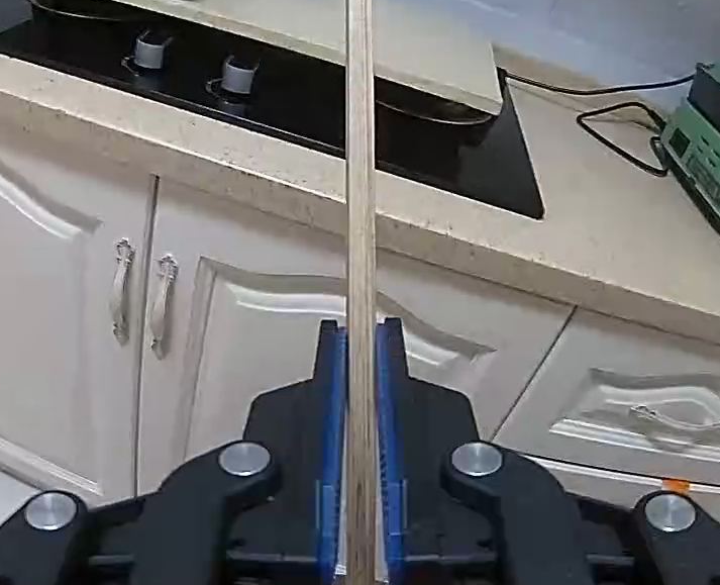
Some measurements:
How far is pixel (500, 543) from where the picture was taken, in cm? 7.1
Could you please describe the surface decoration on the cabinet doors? The doors have recessed panels with curved, moulded edges.
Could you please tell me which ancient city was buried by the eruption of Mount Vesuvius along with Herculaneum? Pompeii.
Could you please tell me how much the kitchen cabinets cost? Sorry, the photo can't show that.
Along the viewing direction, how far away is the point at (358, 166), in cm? 12.4
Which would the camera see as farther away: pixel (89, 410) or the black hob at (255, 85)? pixel (89, 410)
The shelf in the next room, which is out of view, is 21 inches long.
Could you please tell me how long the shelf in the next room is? 21 inches.
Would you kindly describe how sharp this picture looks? The picture looks somewhat soft, with fine details a little smeared.
